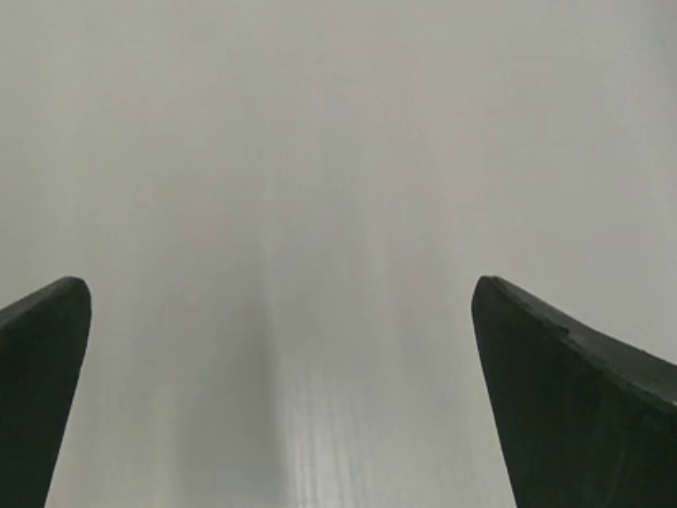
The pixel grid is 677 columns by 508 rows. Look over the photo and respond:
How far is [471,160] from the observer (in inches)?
12.43

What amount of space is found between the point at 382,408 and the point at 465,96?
0.519 ft

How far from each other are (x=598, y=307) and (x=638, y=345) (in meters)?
0.026

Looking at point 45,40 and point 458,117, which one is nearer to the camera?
point 45,40

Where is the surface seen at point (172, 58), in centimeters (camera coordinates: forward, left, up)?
(28.3, 7.6, 8.9)

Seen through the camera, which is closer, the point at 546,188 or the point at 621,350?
the point at 621,350

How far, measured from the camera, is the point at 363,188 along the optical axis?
29.5 centimetres

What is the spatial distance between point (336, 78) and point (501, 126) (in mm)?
87

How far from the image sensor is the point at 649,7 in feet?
1.250

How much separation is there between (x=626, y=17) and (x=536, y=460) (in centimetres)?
33.5

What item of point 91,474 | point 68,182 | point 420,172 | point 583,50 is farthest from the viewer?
point 583,50

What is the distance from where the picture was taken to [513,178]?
12.60 inches

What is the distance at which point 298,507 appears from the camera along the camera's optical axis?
0.829ft

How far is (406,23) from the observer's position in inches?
12.83

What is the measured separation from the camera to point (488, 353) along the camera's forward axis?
14.5 cm

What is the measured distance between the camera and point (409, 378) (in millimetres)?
279

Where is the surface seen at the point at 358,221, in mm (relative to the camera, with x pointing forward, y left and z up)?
(290, -8, 15)

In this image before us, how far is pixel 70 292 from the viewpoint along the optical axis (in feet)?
0.439

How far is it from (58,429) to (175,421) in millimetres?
121

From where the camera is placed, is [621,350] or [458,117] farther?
[458,117]

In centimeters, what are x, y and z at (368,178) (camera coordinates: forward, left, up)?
(29.6, -1.3, 3.5)

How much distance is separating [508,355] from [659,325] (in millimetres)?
226

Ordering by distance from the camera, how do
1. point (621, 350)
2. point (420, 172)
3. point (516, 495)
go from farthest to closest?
point (420, 172) → point (516, 495) → point (621, 350)
